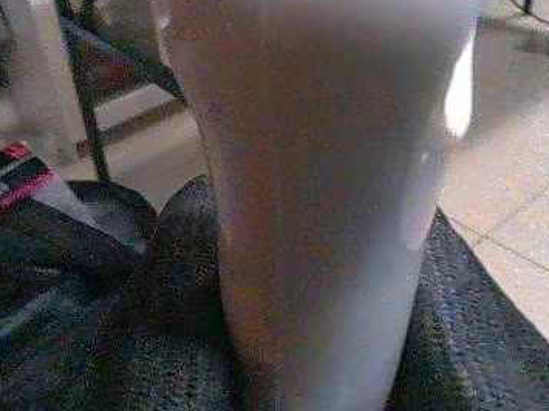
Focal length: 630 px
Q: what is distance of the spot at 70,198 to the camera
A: The camera is 86.3 cm from the spot at 70,198.
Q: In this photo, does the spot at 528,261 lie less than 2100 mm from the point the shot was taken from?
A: yes
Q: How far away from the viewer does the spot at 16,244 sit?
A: 80.8 cm, roughly.
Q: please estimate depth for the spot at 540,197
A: Looks like 119.6 cm.
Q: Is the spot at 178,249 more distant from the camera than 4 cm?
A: yes
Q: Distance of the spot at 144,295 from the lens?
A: Its depth is about 6.5 cm.
